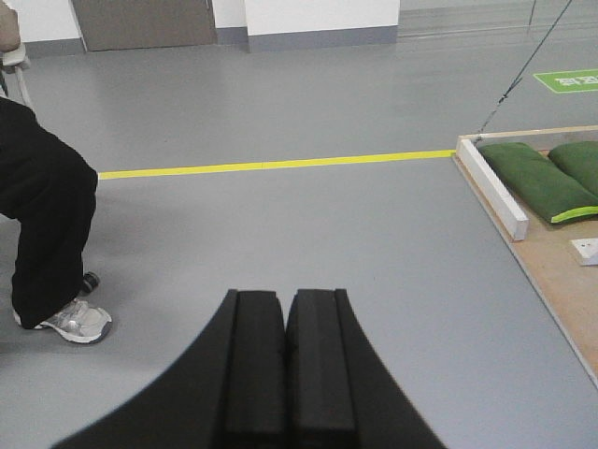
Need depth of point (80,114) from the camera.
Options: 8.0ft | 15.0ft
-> 8.0ft
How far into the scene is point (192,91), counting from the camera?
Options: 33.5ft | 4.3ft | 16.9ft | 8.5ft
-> 8.5ft
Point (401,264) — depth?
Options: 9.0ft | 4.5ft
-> 4.5ft
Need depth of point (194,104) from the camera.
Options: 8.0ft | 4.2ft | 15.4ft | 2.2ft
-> 8.0ft
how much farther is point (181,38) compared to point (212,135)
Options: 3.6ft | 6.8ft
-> 3.6ft
